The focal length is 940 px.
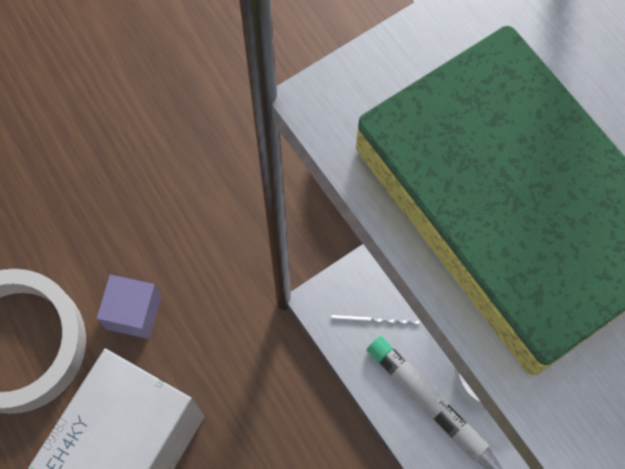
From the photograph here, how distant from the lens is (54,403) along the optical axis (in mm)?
655

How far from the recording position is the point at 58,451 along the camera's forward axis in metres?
0.567

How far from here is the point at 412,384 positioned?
2.061 ft

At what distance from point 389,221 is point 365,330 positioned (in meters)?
0.305

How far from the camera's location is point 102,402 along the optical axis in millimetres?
577

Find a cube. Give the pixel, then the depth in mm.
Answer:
(129, 306), 645 mm

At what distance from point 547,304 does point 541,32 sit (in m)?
0.125

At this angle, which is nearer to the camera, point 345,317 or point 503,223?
point 503,223

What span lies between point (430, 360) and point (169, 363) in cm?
18.2

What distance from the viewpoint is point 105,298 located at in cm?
64.7

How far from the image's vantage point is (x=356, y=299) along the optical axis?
662 mm

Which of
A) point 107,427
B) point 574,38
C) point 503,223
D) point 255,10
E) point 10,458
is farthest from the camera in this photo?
point 10,458

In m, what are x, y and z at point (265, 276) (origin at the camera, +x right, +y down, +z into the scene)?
(-0.034, 0.030, 0.686)

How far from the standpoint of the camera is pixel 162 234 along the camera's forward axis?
0.696 metres

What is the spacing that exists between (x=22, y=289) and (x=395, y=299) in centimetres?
26.4

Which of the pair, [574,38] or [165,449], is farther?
[165,449]

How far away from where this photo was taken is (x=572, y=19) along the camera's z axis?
1.271 feet

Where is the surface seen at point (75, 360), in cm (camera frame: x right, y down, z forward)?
(-16.3, 8.6, 64.9)
